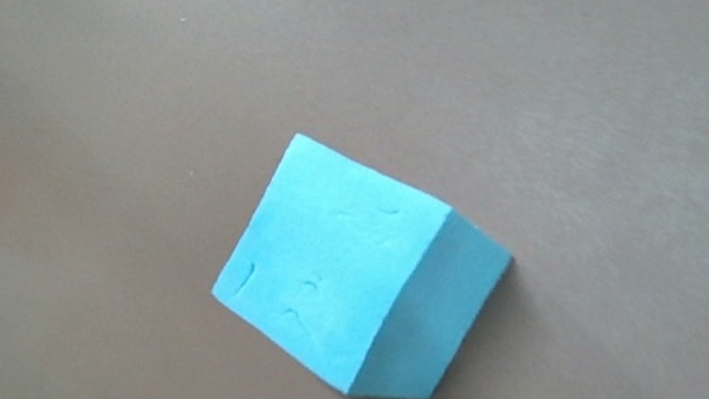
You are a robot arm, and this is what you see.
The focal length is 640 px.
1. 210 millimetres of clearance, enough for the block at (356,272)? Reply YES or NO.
YES
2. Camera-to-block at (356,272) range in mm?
Around 186 millimetres
